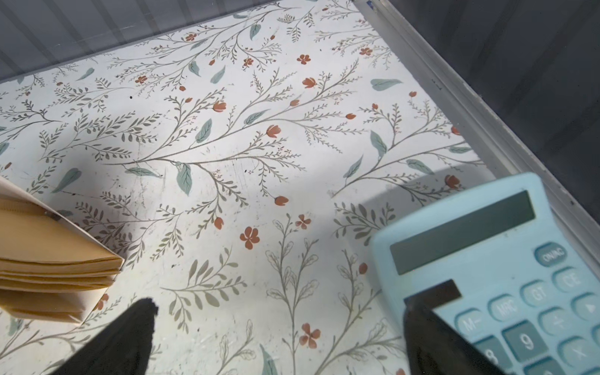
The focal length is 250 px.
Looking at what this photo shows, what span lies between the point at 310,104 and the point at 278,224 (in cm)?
13.1

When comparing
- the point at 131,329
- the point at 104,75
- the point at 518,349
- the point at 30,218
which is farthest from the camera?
the point at 104,75

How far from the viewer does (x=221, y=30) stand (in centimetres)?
33.9

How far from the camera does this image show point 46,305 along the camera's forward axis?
165 mm

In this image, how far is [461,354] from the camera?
0.245 ft

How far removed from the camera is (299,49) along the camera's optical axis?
0.311 meters

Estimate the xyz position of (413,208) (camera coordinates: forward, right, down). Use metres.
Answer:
(0.215, 0.091, 0.015)

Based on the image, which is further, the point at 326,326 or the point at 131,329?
the point at 326,326

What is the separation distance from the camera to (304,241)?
207 mm

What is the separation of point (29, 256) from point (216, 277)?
0.392ft

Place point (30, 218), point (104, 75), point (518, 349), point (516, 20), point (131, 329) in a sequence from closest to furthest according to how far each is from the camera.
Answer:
point (131, 329) < point (518, 349) < point (30, 218) < point (516, 20) < point (104, 75)

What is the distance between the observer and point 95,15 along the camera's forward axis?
1.093ft

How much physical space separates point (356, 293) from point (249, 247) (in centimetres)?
8.7

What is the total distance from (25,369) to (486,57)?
48.9 cm

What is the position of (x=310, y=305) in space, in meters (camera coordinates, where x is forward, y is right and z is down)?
(0.187, 0.006, 0.078)

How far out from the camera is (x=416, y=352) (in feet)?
0.310

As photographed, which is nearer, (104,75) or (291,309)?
(291,309)

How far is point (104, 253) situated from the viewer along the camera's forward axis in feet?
0.632

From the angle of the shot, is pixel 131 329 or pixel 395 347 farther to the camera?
pixel 395 347

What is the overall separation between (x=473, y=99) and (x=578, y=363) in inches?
9.74

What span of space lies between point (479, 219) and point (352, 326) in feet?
0.342

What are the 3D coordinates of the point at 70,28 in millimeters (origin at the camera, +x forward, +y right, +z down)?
(335, -344, -224)

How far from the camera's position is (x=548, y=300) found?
0.160 meters
